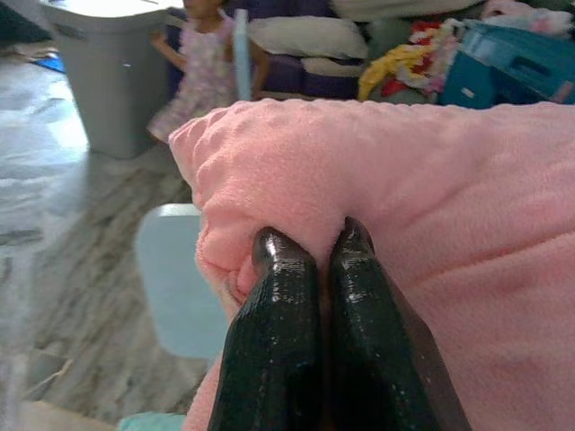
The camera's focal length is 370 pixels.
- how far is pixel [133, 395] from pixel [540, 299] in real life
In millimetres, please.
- 958 millimetres
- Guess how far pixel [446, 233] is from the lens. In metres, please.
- 0.110 metres
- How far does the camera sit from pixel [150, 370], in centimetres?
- 88.7 centimetres
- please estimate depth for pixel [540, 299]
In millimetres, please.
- 89 millimetres
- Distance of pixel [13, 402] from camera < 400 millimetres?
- no
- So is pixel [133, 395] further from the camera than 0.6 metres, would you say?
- yes
